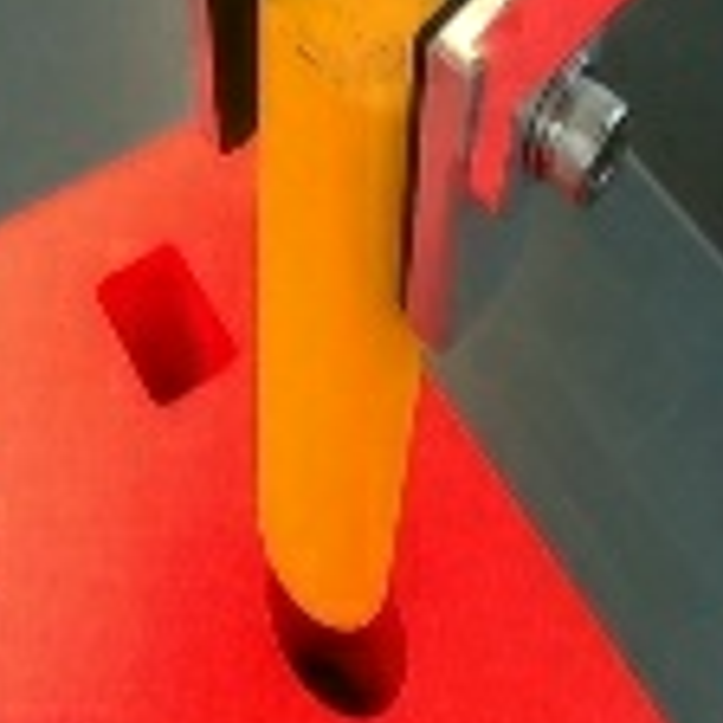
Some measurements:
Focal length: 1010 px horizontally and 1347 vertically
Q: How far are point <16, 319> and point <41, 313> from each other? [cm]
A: 0.7 centimetres
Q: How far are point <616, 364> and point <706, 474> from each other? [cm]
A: 3.8 centimetres
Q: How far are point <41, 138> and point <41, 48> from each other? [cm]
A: 3.8 centimetres
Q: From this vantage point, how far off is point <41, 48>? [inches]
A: 14.8 inches
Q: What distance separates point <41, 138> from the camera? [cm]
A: 35.3 centimetres
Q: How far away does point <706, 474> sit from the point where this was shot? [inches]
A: 12.1 inches
